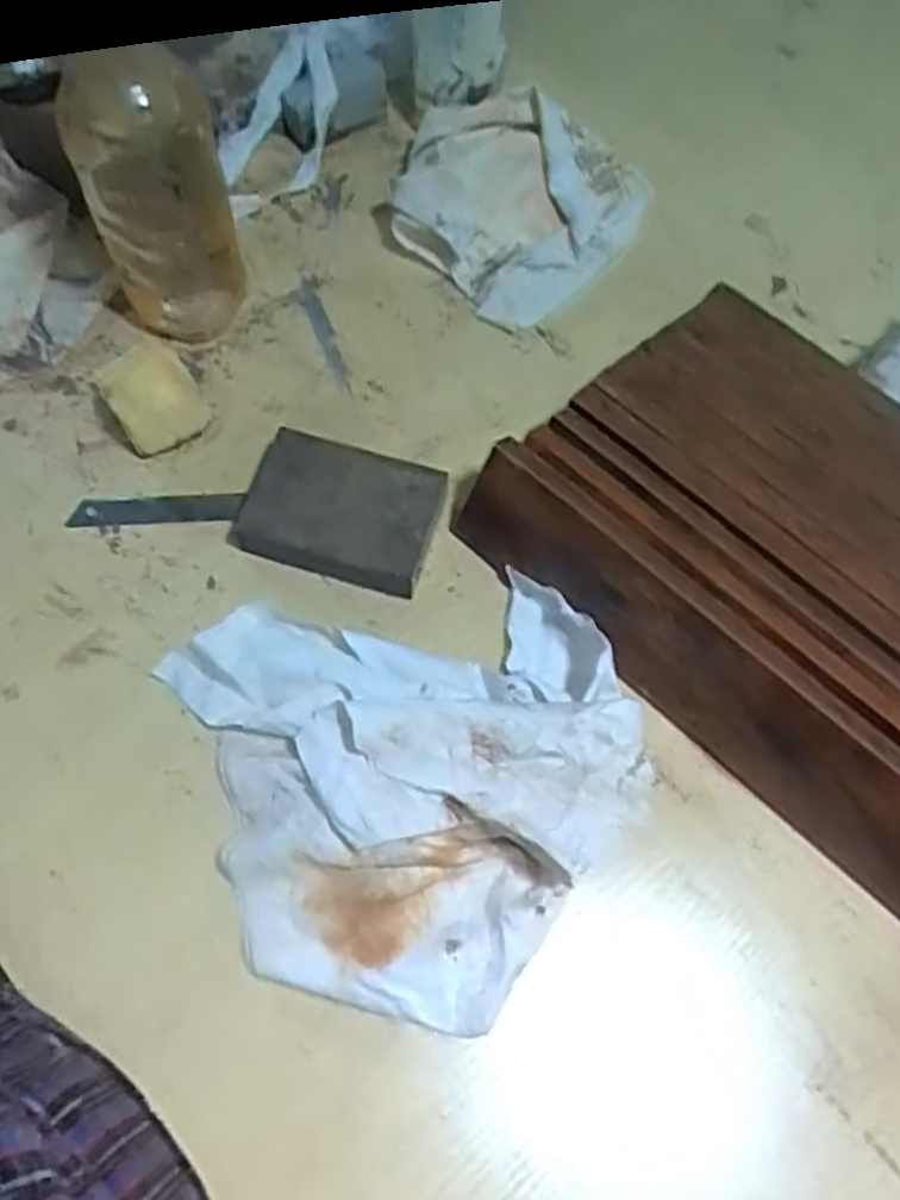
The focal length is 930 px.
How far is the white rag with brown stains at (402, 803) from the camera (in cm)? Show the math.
Edges: (217, 775), (653, 775)
Real size ≈ 20.4 cm
Size in the image = 653 - 217 = 436 px
Depth = focal length × real size / size in the image = 930 × 20.4 / 436 = 43.5 cm
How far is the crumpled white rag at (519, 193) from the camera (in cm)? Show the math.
Edges: (423, 116), (597, 275)
Real size ≈ 14.9 cm
Size in the image = √((597 - 423)² + (275 - 116)²) = 236 px
Depth = focal length × real size / size in the image = 930 × 14.9 / 236 = 58.7 cm
